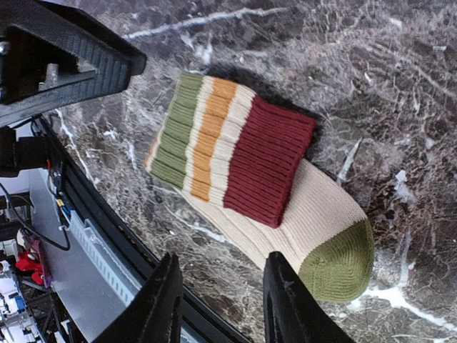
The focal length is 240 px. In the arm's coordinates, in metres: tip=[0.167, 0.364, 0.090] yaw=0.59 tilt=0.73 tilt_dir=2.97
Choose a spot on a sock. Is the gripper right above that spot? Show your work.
Sock: pixel (230, 149)
Spot straight below the gripper: (293, 207)
Offset right in the image ≈ -0.038 m
Offset up in the image ≈ 0.035 m
Image right, in the arm's axes = (cos(yaw), sin(yaw)) = (cos(0.59), sin(0.59)) = (0.831, 0.556)
Image up, in the arm's axes = (-sin(yaw), cos(yaw)) = (-0.556, 0.831)
Move = offset right · image right + offset up · image up = -0.038 · (0.831, 0.556) + 0.035 · (-0.556, 0.831) = (-0.051, 0.008) m
Target = tip + move = (0.167, 0.364) + (-0.051, 0.008) = (0.116, 0.372) m
Length of the move = √((-0.051)² + 0.008²) = 0.052 m
Lined up (within 0.02 m)? 0.052 ≥ 0.02, so no
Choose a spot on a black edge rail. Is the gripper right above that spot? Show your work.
Black edge rail: pixel (202, 321)
Spot straight below the gripper: (293, 207)
Offset right in the image ≈ -0.079 m
Offset up in the image ≈ -0.131 m
Image right, in the arm's axes = (cos(yaw), sin(yaw)) = (cos(0.59), sin(0.59)) = (0.831, 0.556)
Image up, in the arm's axes = (-sin(yaw), cos(yaw)) = (-0.556, 0.831)
Move = offset right · image right + offset up · image up = -0.079 · (0.831, 0.556) + (-0.131) · (-0.556, 0.831) = (0.007, -0.153) m
Target = tip + move = (0.167, 0.364) + (0.007, -0.153) = (0.174, 0.211) m
Length of the move = √(0.007² + (-0.153)²) = 0.153 m
Lined up (within 0.02 m)? 0.153 ≥ 0.02, so no
